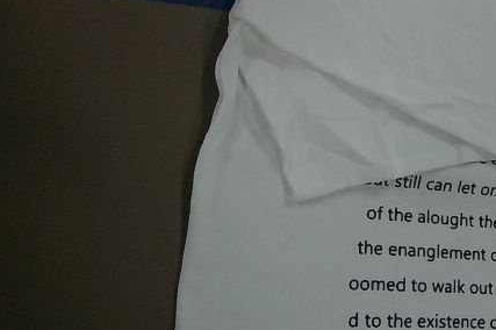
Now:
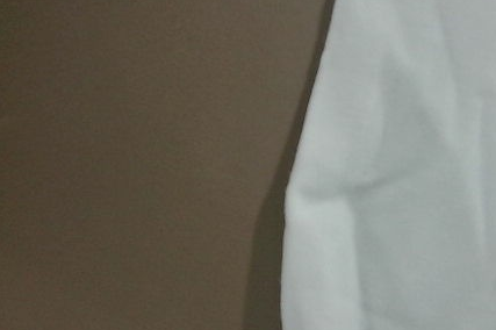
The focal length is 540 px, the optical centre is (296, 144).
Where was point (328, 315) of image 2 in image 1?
out of view
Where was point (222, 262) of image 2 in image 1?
out of view
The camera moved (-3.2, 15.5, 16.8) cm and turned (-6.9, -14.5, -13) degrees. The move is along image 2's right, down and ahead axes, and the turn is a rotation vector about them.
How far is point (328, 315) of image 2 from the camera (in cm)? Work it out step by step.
In image 1: out of view, so can't triangulate
Estimated depth ≈ 16.6 cm
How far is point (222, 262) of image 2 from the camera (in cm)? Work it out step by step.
In image 1: out of view, so can't triangulate
Estimated depth ≈ 16.5 cm
